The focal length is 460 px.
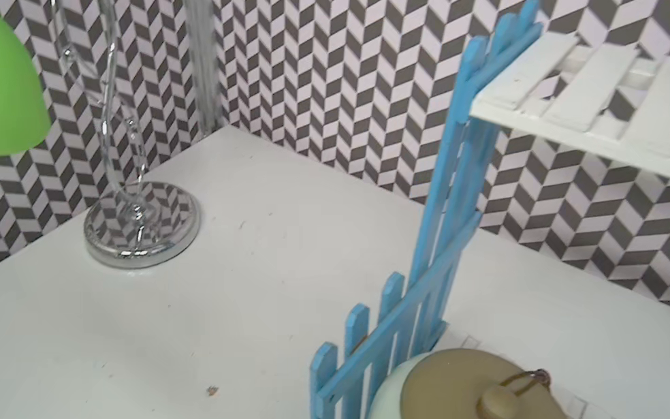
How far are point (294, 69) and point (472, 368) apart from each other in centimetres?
46.9

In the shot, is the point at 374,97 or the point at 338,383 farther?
the point at 374,97

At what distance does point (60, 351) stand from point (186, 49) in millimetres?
528

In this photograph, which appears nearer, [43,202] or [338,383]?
[338,383]

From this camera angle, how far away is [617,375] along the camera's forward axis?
0.491 m

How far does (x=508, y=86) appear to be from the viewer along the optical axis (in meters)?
0.258

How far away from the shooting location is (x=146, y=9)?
66.3cm

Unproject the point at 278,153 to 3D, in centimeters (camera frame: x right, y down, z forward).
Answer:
(-8.9, -7.9, 71.2)

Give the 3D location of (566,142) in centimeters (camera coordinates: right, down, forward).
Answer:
(10.0, -2.7, 23.4)

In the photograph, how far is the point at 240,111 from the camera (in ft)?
2.494

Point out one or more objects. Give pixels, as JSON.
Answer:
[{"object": "chrome wire stand", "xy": [141, 230]}]

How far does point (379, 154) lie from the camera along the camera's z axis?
0.653 metres

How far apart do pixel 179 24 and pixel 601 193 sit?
24.33 inches

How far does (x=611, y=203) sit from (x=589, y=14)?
0.180 metres

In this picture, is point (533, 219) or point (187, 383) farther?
point (533, 219)

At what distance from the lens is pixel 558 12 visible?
0.488 meters

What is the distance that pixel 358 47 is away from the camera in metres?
0.601

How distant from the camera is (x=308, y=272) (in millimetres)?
538
